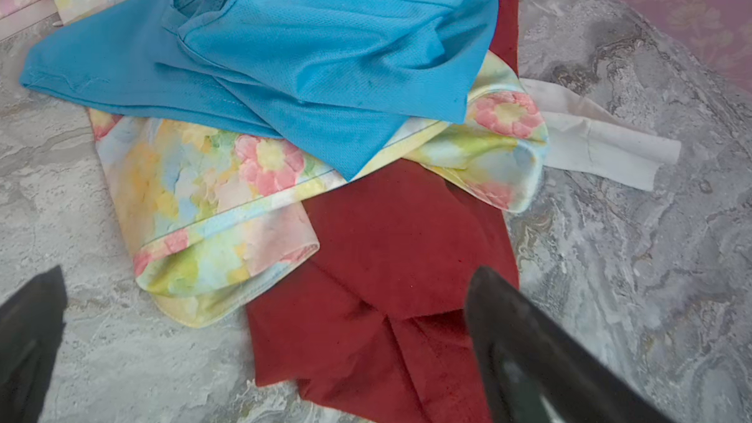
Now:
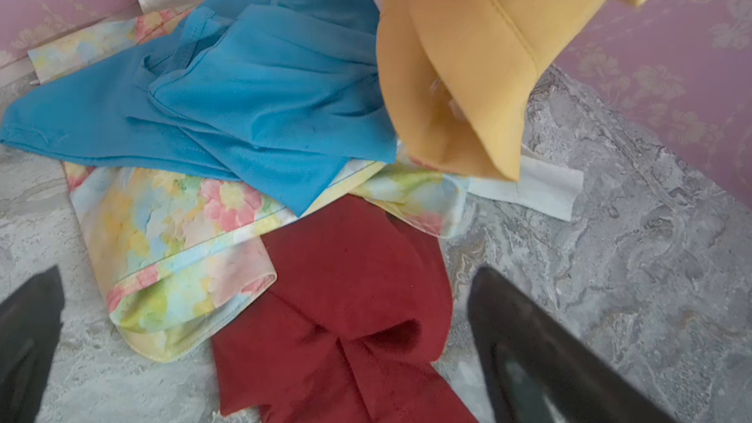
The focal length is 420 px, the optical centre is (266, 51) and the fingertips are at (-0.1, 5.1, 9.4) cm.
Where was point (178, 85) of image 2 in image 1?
[212, 29]
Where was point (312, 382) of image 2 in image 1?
[355, 359]
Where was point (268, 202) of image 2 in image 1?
[312, 164]
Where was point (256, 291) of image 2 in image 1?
[295, 260]
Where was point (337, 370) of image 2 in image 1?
[384, 348]
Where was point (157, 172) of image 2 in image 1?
[188, 126]
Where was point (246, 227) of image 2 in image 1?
[286, 192]
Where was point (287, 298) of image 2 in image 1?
[331, 270]
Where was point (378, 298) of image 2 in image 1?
[432, 274]
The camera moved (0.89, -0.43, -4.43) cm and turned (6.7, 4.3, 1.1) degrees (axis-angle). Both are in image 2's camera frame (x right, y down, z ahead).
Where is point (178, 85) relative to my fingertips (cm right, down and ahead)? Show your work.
In image 1: (212, 29)
Lens distortion: small
Without the rotation = (212, 29) rotated by (-6.7, -4.3, -1.1) degrees = (180, 80)
Parallax in y = 80 - 85 = -5 px, too small to triangulate
Depth ≈ 28.6 cm
Right of the camera = (x - centre x) * depth / focal length = (178 - 266) * 28.6 / 420 = -6.0 cm
Down from the camera = (y - centre y) * depth / focal length = (85 - 51) * 28.6 / 420 = 2.3 cm
Offset = (right, down, depth) - fingertips = (-6.0, 2.3, 28.6) - (-0.1, 5.1, 9.4) = (-5.9, -2.8, 19.2) cm
Would the fingertips close on that exact spot? no
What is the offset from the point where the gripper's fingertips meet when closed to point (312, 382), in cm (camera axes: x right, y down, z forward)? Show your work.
In image 1: (355, 359)
Lens distortion: small
Without the rotation = (355, 359) rotated by (-6.7, -4.3, -1.1) degrees = (337, 435)
Parallax in y = 435 - 382 = 53 px
Pixels from centre = 435 - 51 = 384 px
Depth = (focal length * move down - pixels from centre * move ahead) / parallax = (420 * (-0.43) - 384 * (-4.43)) / 53 = (-180.6 - (-1701.12)) / 53 = 1520.52 / 53 = 28.7 cm
Right of the camera ≈ 3.2 cm
Down from the camera ≈ 21.1 cm
Offset = (right, down, depth) - fingertips = (3.2, 21.1, 28.7) - (-0.1, 5.1, 9.4) = (3.3, 16.0, 19.3) cm
Would the fingertips close on that exact spot? no
